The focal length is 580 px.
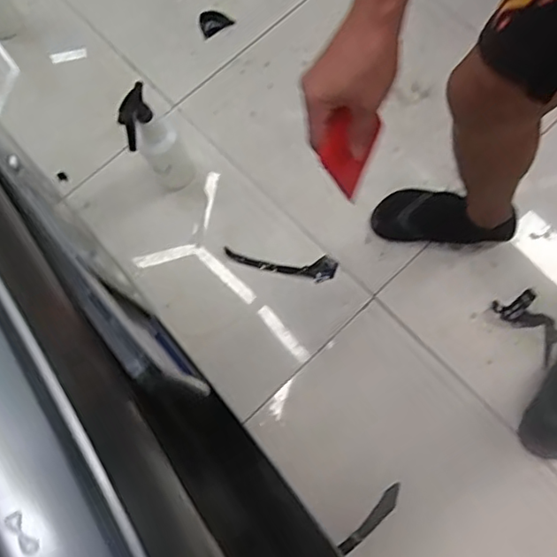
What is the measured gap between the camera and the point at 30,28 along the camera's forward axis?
4.498ft

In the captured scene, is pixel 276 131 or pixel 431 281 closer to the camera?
pixel 431 281

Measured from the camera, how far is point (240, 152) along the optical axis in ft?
4.006

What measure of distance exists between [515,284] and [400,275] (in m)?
0.219

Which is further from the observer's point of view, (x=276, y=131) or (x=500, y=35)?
(x=276, y=131)

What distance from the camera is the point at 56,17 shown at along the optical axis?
140.2 centimetres

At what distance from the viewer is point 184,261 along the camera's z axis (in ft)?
3.709

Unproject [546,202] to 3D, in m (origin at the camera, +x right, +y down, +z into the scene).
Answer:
(0.533, -0.152, 1.140)

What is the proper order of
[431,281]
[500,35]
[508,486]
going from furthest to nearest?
[431,281] > [508,486] > [500,35]

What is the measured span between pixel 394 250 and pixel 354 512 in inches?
19.22

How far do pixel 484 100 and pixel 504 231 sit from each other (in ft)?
1.714

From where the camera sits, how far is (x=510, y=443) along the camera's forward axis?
1.026 metres

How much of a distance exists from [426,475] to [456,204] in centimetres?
50.6

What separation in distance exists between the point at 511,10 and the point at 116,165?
2.880 feet

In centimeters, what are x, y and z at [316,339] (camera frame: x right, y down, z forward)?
(7.2, 11.5, 108.7)

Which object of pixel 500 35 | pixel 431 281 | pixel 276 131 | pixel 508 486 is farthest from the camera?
pixel 276 131

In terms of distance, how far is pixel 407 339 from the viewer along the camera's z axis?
108.3 centimetres

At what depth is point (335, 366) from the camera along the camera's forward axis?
3.501ft

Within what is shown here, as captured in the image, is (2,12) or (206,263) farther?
(2,12)

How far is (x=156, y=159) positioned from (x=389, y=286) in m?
0.513

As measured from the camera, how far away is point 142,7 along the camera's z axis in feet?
4.390

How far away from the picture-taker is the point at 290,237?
3.813 feet

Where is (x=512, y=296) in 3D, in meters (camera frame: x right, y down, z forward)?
(0.447, 0.034, 1.102)
